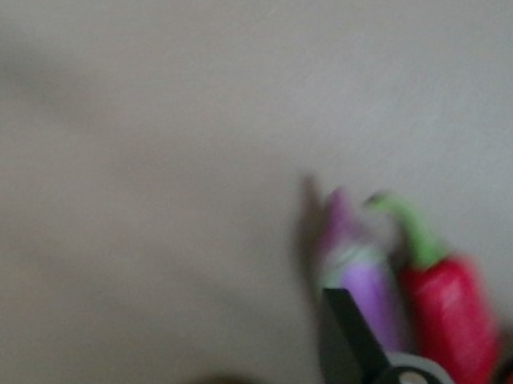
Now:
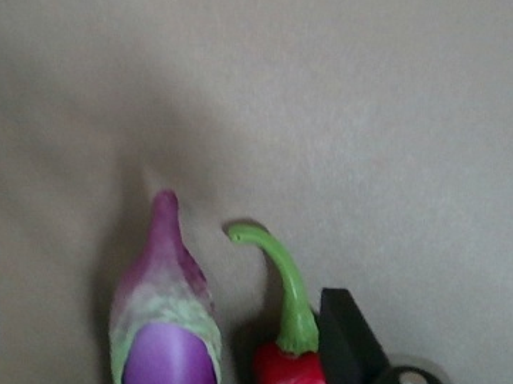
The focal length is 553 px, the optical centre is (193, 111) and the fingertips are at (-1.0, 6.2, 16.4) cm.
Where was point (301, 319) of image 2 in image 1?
[425, 245]
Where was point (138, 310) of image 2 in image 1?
[336, 262]
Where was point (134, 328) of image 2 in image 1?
[335, 273]
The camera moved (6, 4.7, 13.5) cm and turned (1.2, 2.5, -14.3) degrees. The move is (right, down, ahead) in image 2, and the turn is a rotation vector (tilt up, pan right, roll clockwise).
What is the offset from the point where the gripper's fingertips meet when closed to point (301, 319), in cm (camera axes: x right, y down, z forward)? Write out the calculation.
Same point in image 1: (425, 245)
Lens distortion: small
Corrected for the turn = (425, 245) rotated by (-1.2, -2.5, 14.3) degrees = (358, 305)
Parallax in x = 358 - 301 = 57 px
Pixels from centre = 358 - 193 = 165 px
Depth = (focal length * move right - pixels from centre * move ahead) / parallax = (553 * 6 - 165 * 13.5) / 57 = (3318 - 2227.5) / 57 = 1090.5 / 57 = 19.1 cm
Right of the camera = (x - centre x) * depth / focal length = (301 - 193) * 19.1 / 553 = 3.7 cm
Down from the camera = (y - centre y) * depth / focal length = (319 - 111) * 19.1 / 553 = 7.2 cm
Offset = (right, down, depth) - fingertips = (3.7, 7.2, 19.1) - (-1.0, 6.2, 16.4) = (4.7, 1.0, 2.7) cm
Between the fingers? no
